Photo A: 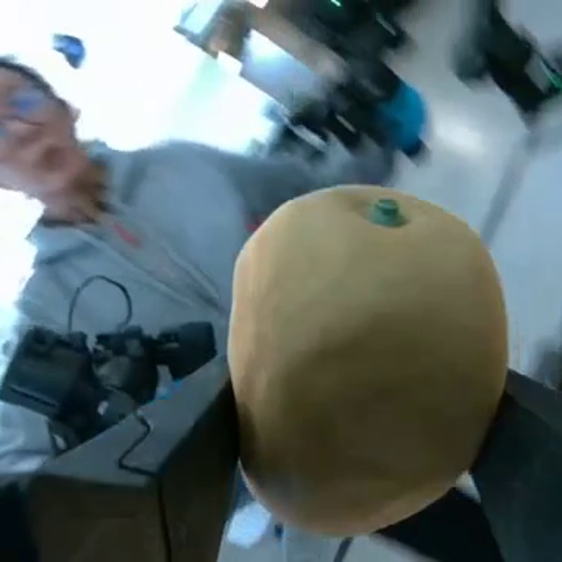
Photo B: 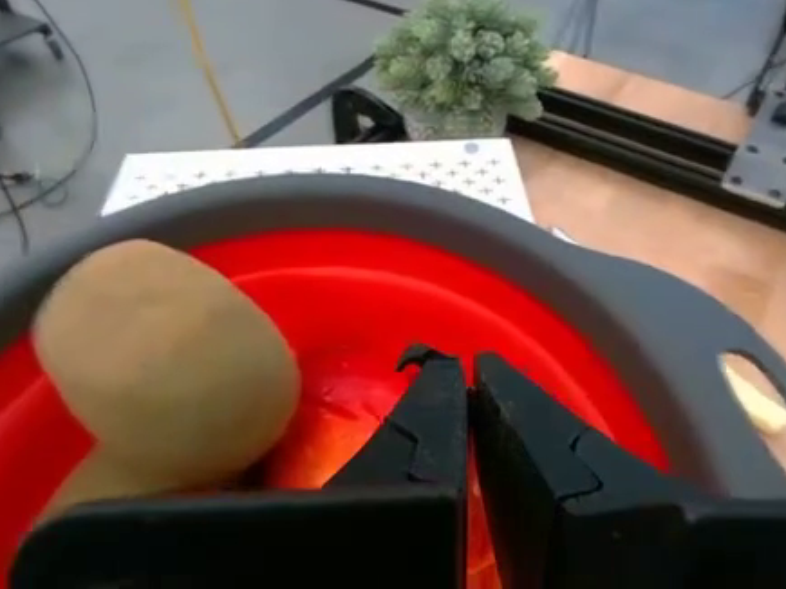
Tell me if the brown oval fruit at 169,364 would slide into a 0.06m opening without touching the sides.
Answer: Yes.
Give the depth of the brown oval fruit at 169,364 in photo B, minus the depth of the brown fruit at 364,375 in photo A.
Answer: 0.044m.
